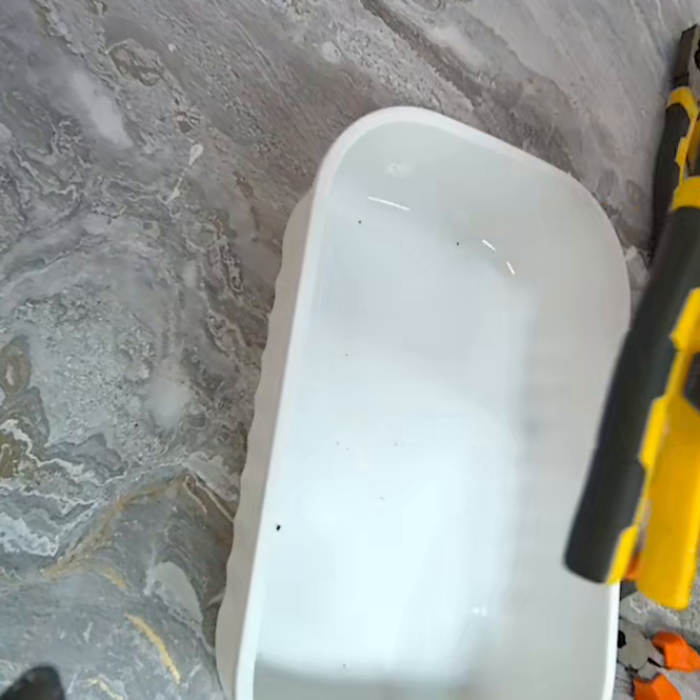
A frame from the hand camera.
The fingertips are twenty centimetres off the work surface.
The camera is twenty-nine centimetres above the work surface.
